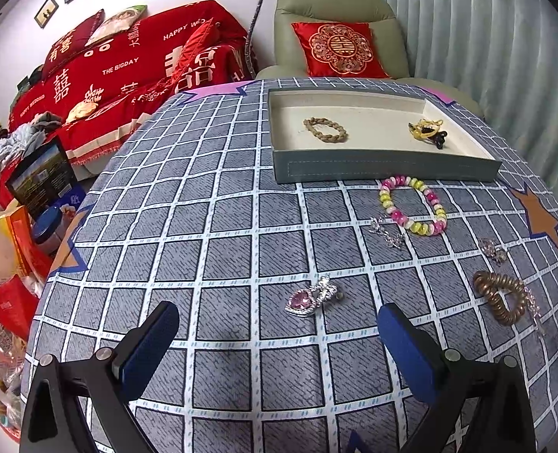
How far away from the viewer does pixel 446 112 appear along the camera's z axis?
39.2 cm

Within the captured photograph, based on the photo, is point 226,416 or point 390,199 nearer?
point 226,416

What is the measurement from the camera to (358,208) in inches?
7.60

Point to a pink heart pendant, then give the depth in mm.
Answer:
[311,297], 143 mm

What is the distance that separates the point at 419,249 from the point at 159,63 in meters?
1.692

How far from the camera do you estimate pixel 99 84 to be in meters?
1.109

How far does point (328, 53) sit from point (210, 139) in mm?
959

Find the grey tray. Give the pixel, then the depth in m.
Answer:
[387, 170], 0.208 m

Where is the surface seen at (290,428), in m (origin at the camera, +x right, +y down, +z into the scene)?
(0.006, 0.104, 0.091)

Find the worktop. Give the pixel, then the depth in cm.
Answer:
(236, 210), 19.9 cm

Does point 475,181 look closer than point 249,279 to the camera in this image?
No

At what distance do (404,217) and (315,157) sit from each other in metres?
0.091

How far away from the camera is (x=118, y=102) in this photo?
0.901 metres

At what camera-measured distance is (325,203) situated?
198mm

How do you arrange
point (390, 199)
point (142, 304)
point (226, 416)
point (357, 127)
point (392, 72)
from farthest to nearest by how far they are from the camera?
point (392, 72) > point (357, 127) > point (390, 199) > point (142, 304) > point (226, 416)

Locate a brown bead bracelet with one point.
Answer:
(325, 129)

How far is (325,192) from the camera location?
20.7 cm

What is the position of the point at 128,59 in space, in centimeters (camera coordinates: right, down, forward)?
(-101.1, -114.8, 106.9)

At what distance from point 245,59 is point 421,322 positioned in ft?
3.393

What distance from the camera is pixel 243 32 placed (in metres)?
1.174

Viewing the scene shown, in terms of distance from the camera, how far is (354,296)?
142mm
